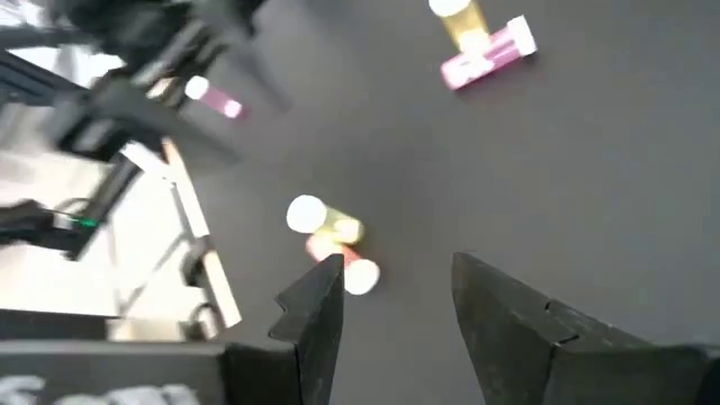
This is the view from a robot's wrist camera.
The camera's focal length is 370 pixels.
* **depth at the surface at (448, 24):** 26.1cm
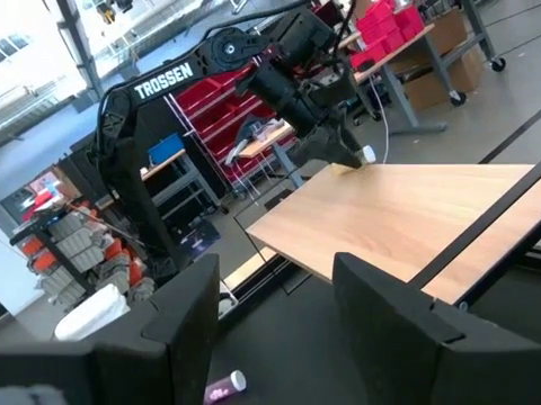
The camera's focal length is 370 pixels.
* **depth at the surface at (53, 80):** 380.1cm
